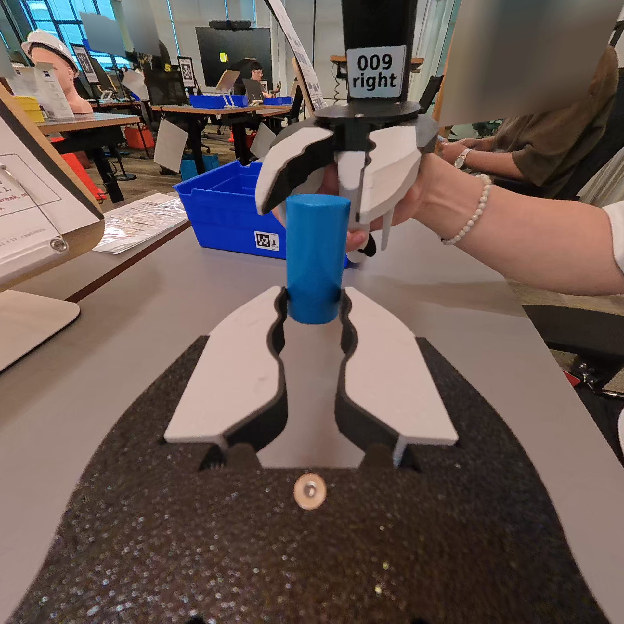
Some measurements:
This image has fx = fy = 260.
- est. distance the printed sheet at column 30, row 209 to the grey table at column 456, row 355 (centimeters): 44.4
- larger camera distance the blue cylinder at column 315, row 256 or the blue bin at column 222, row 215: blue bin
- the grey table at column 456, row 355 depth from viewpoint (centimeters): 29.1
